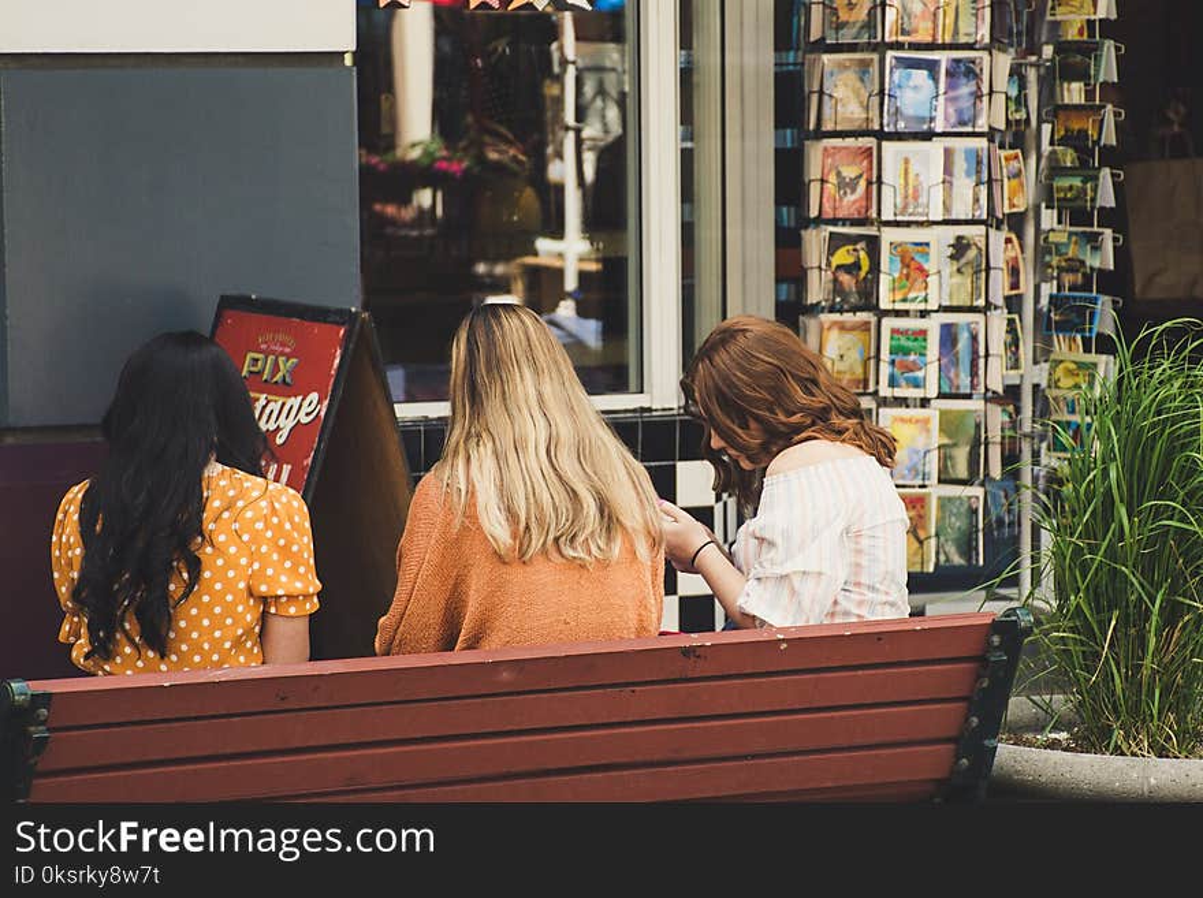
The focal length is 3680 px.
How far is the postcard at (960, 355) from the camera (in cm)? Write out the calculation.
Edges: (959, 313), (961, 396)
Physical span ~ 28.5 cm
Span in pixels = sqrt((961 - 959)**2 + (396 - 313)**2) = 83 px
Distance from the camera = focal length * physical span / span in pixels = 3680 * 28.5 / 83 = 1263.6 cm
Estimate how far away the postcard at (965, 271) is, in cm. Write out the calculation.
Edges: (962, 226), (962, 308)
Physical span ~ 28.0 cm
Span in pixels = 308 - 226 = 82 px
Distance from the camera = focal length * physical span / span in pixels = 3680 * 28.0 / 82 = 1256.6 cm
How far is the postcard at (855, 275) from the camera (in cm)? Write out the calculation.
Edges: (852, 231), (852, 310)
Physical span ~ 26.9 cm
Span in pixels = 310 - 231 = 79 px
Distance from the camera = focal length * physical span / span in pixels = 3680 * 26.9 / 79 = 1253.1 cm
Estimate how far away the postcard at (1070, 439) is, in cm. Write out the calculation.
Edges: (1049, 443), (1097, 443)
Physical span ~ 11.3 cm
Span in pixels = 1097 - 1049 = 48 px
Distance from the camera = focal length * physical span / span in pixels = 3680 * 11.3 / 48 = 866.3 cm
